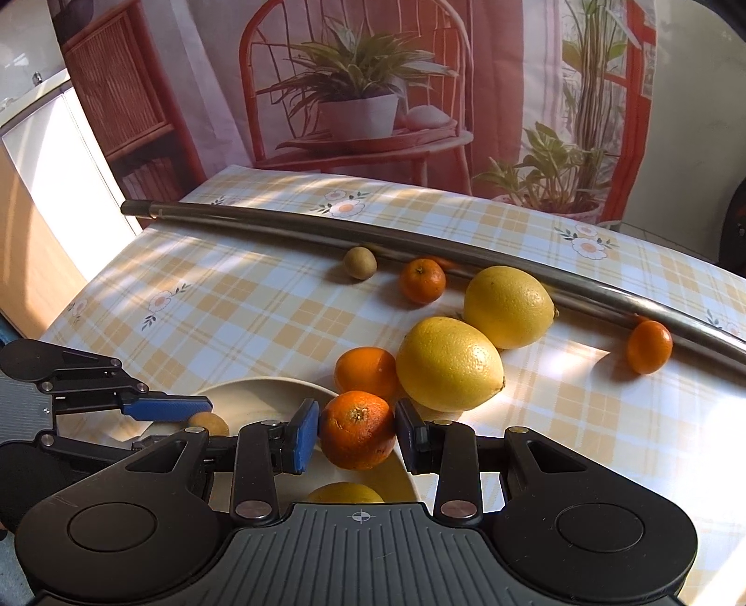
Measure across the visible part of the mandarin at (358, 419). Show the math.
Actual size ~ 3.1 cm
Opposite edges: (354, 470), (361, 391)
Size in the image = sqrt((361 - 354)**2 + (470 - 391)**2) = 79 px
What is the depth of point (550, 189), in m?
0.67
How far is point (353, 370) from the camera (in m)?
0.20
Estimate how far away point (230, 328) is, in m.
0.28
